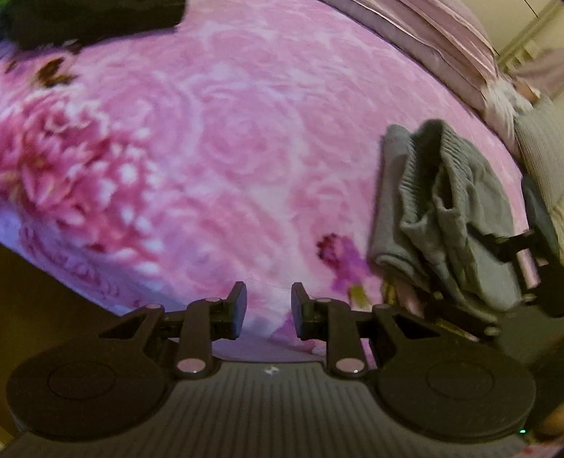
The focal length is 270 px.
Operator: What's the distance to pixel 393,157 from the camera position?
Robot: 290 millimeters from the camera.
Operator: Next, the distance between pixel 374,140 and pixel 146,42.
Robot: 330 millimeters or so.
Operator: Which is closest to the camera between pixel 146,42 and pixel 173,406?
Robot: The nearer one is pixel 173,406.
Operator: Which lies at a shorter distance from the camera: pixel 293,233 or pixel 349,80?
Robot: Pixel 293,233, by the look of it.
Operator: Check whether the distance from the camera to pixel 374,140 exceeds 200 millimeters. (Y/N)
Robot: Y
Operator: Say the depth of pixel 293,119.
Robot: It's 286 millimeters away.
Operator: Estimate the real-world distance between pixel 293,233 and pixel 393,157.
Robot: About 161 millimeters apart.
